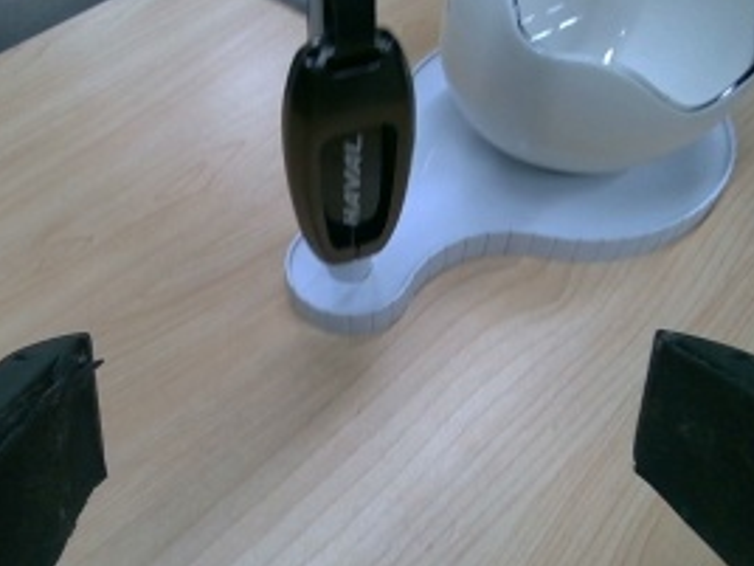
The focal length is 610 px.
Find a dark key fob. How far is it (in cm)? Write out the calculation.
Position in the image: (347, 91)
Edge pixels: (282, 125), (412, 125)
Size in the image = 412 - 282 = 130 px
Real size: about 4.0 cm
Depth = focal length * real size / size in the image = 610 * 4.0 / 130 = 18.8 cm
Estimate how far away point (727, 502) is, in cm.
7.9
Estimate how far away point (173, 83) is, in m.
0.374
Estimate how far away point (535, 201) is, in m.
0.284
